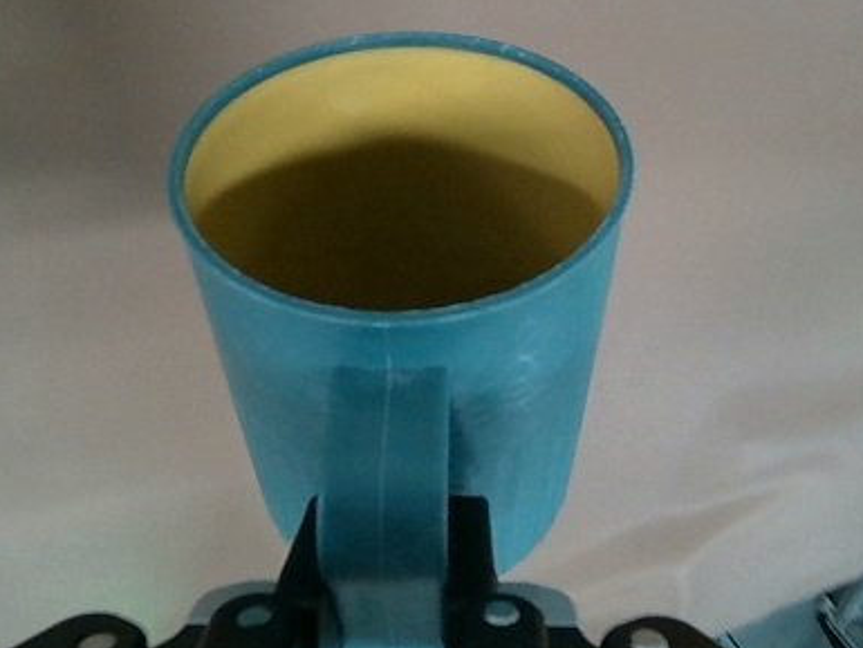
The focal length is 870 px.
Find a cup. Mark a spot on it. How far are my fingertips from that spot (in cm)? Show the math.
Where the fingertips would meet: pixel (396, 544), depth ≈ 16.4 cm
Cup: pixel (395, 205), depth ≈ 20.3 cm
Ahead = object depth - fingertip depth = 20.3 - 16.4 = 3.9 cm
Right of the fingertips ≈ -0.2 cm
Down from the fingertips ≈ -6.5 cm
Straight-line distance = √(ahead² + right² + down²) = √(3.9² + (-0.2)² + (-6.5)²) = 7.6 cm
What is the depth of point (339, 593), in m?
0.128
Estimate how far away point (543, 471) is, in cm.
17.2
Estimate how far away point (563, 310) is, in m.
0.143
